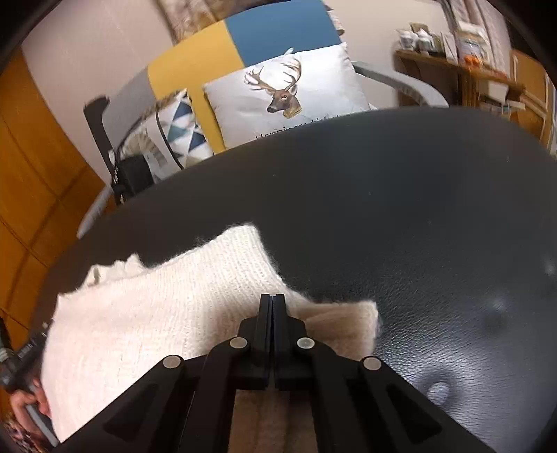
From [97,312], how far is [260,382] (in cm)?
20.0

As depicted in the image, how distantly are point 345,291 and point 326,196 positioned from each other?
8.7cm

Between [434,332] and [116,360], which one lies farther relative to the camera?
[116,360]

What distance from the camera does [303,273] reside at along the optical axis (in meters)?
0.142

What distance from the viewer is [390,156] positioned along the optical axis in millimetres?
180

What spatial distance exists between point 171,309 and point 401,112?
366 millimetres

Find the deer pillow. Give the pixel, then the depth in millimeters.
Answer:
(289, 94), 535 millimeters

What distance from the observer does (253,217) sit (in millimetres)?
195

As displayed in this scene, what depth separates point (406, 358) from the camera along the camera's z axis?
0.284 ft

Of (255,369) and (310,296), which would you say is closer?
(255,369)

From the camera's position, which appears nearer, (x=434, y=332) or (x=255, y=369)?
(x=255, y=369)

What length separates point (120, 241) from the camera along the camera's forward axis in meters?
0.288

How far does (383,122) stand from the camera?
223mm

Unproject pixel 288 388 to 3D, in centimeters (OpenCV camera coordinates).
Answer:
(0.5, 5.0, 6.3)

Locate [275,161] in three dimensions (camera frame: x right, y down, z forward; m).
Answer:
(0.002, -0.096, 0.241)

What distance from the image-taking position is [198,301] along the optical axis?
5.44 inches

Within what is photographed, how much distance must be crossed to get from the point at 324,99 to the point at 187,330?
0.685 metres

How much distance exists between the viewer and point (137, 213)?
12.57 inches
